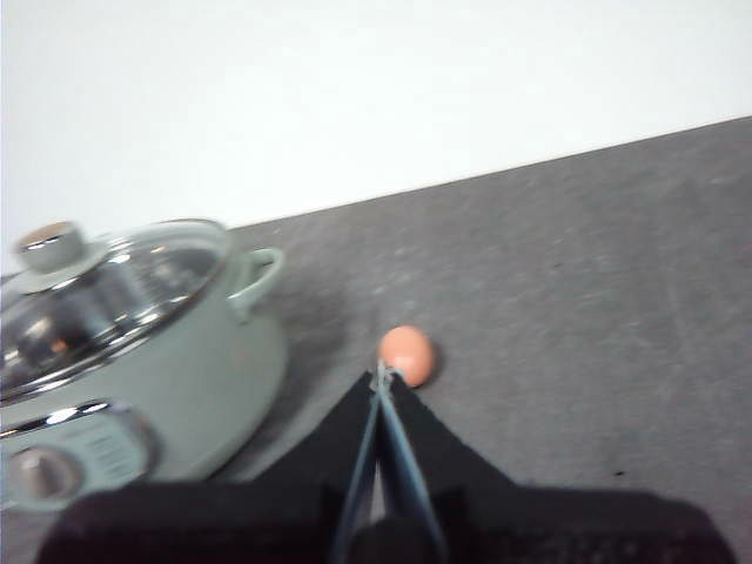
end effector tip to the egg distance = 27.9 centimetres
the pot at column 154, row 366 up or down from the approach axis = down
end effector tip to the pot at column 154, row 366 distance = 25.2 centimetres
